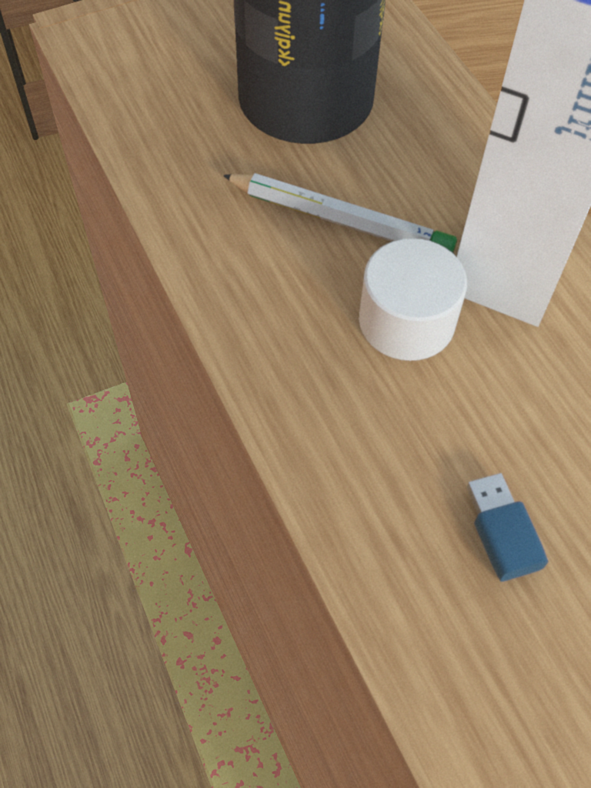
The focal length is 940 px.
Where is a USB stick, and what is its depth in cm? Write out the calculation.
Location: (505, 529)
Endpoints: (484, 478), (525, 574)
Span in the image = √((525 − 484)² + (574 − 478)²) = 104 px
Actual span ≈ 3.4 cm
Depth = focal length × actual span ÷ span in the image = 940 × 3.4 ÷ 104 = 30.7 cm
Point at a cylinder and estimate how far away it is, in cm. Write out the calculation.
Location: (412, 298)
Endpoints: (396, 358), (425, 240)
Span in the image = √((425 − 396)² + (358 − 240)²) = 122 px
Actual span ≈ 4.4 cm
Depth = focal length × actual span ÷ span in the image = 940 × 4.4 ÷ 122 = 33.9 cm
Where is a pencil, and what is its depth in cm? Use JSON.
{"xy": [337, 211], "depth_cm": 37.0}
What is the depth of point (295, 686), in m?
0.461
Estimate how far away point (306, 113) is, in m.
0.384
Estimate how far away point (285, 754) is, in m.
0.670
